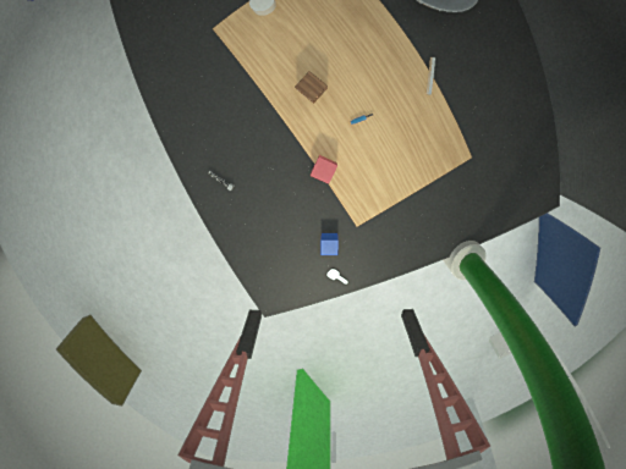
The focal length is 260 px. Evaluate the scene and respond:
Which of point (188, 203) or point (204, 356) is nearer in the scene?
point (188, 203)

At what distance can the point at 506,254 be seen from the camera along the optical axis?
133.4 cm

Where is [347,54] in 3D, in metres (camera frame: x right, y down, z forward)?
(0.056, -0.292, 0.340)

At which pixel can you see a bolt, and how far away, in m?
[220,180], 0.432 m

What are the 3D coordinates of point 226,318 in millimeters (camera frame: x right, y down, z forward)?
(-594, 577, 1629)

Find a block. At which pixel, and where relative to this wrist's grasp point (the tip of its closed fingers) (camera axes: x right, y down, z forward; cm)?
(324,169), offset (0.5, -15.8, 22.7)

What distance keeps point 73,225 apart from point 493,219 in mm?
2443

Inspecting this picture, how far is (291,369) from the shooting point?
1.849 metres

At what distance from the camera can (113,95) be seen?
3.291 feet

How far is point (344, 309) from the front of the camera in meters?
1.543

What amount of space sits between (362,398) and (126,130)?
9.200ft

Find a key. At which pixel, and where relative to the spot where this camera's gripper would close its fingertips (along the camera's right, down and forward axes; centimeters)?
(335, 274), offset (3.3, 2.6, 34.5)

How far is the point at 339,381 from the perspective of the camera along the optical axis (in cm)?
190.8

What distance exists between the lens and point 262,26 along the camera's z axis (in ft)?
1.051

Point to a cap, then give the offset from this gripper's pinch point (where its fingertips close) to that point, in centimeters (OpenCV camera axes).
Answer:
[262,6], offset (-9.5, -42.1, 12.2)

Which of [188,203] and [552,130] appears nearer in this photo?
[552,130]

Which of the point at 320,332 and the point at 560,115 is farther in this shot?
the point at 320,332

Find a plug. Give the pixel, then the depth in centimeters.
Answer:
(360, 119), 37.9 centimeters

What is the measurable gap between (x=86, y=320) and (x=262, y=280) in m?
2.580

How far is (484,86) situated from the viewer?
1.109 ft

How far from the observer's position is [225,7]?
0.989ft

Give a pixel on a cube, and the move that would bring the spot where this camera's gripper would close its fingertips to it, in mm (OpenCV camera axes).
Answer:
(329,243), offset (16, -38, 286)

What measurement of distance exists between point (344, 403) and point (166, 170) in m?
2.440
